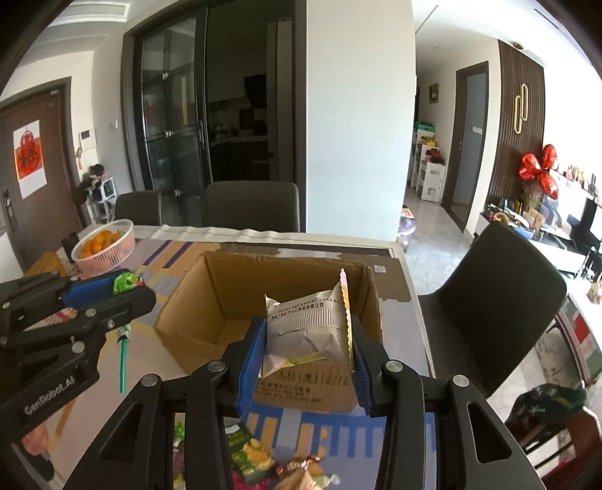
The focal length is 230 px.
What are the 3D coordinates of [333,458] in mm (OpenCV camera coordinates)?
(37, 248, 209)

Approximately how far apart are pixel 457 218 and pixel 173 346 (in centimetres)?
331.5

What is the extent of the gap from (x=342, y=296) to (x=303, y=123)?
1286mm

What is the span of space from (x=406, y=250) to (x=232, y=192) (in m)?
1.68

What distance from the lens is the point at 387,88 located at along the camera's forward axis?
93.6 cm

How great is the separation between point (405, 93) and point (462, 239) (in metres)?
1.90

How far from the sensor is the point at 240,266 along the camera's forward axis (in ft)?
1.04

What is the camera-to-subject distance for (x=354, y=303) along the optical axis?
32.9 cm

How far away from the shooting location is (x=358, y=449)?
0.22m

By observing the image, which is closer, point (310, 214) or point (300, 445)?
point (300, 445)

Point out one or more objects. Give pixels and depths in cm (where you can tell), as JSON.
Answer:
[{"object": "silver snack packet", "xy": [304, 326], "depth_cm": 10.0}, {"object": "basket", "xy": [103, 247]}]

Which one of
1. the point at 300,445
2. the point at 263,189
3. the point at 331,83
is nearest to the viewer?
the point at 300,445

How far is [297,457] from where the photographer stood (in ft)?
0.69

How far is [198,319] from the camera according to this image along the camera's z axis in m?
0.30

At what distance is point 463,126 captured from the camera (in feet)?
7.42

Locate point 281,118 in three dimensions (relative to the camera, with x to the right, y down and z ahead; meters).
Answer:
(-0.147, -0.911, 1.306)

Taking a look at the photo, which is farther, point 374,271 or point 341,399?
point 374,271

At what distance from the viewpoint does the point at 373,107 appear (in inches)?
40.09
